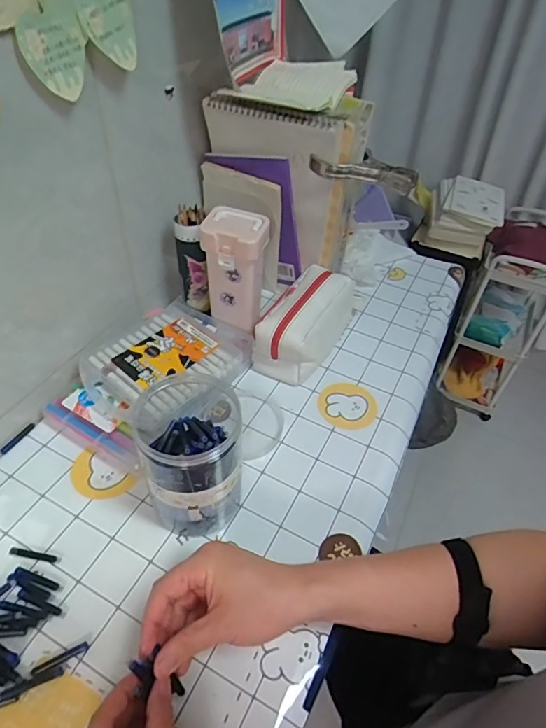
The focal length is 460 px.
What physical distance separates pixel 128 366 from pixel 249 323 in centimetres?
19.8

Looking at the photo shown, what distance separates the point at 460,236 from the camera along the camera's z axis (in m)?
1.323

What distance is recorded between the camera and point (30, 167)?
1.471 feet

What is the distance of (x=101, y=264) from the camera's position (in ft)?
1.958

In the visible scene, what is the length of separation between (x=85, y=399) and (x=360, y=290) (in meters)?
0.496

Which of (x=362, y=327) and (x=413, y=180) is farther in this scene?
(x=362, y=327)

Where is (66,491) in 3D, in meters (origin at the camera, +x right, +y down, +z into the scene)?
(-0.232, 0.143, 0.518)

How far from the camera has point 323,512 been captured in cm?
52.0

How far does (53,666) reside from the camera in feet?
1.309

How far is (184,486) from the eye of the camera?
0.454 m

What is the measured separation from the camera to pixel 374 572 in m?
0.393

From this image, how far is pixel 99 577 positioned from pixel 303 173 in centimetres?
56.3

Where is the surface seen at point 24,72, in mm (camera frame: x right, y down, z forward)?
(-215, -253, 401)

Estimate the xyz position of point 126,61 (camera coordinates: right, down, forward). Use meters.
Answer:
(-0.149, -0.308, 0.469)

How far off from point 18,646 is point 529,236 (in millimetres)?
1555

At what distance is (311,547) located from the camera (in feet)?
1.614

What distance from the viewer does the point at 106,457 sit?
53.4cm

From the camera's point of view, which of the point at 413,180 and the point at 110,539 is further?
the point at 413,180

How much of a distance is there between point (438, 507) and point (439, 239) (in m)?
0.873

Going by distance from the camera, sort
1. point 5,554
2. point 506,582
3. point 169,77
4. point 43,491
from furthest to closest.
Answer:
point 169,77 → point 43,491 → point 5,554 → point 506,582

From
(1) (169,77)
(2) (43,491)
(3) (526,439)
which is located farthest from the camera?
(3) (526,439)

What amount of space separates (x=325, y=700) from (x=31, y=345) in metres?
0.614

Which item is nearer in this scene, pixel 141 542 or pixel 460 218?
pixel 141 542
